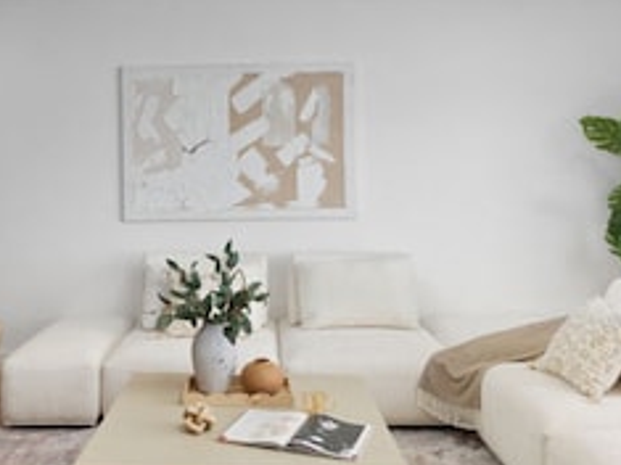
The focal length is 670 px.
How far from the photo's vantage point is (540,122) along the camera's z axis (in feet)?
14.7

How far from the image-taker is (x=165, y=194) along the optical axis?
4.27 metres

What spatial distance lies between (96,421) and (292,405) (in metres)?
1.40

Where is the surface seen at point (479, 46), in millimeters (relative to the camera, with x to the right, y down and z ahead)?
(1065, -1219, 4432)

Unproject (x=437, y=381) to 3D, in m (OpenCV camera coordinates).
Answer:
(0.61, 0.74, 3.45)

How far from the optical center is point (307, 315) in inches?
160

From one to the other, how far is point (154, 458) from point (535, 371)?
1824mm

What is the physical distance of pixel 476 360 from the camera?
3.41m

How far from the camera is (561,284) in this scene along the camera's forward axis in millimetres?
4527

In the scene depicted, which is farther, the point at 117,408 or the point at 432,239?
the point at 432,239

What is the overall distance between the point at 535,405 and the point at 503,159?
6.96ft

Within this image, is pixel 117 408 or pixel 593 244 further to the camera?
pixel 593 244

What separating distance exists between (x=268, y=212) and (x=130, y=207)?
90 centimetres

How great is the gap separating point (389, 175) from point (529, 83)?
42.6 inches

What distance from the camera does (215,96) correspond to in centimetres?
426

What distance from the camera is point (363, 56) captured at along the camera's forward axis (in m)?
4.37

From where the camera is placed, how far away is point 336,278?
411 cm

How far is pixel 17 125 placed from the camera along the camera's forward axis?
4192mm

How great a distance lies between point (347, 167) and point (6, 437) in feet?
8.33

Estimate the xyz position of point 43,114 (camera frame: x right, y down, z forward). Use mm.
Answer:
(-1773, -777, 4208)
